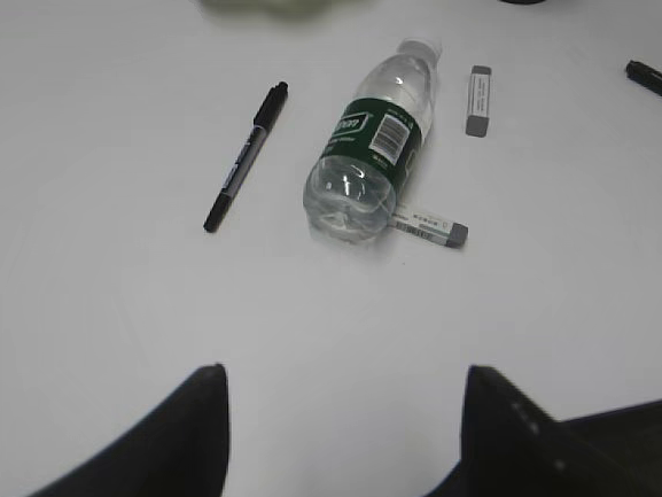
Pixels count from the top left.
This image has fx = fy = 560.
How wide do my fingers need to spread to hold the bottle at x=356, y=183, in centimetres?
5.5
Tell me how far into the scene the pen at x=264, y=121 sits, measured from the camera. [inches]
16.6
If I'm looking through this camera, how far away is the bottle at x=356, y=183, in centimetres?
34.6
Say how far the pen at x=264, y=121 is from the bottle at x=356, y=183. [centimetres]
11.4
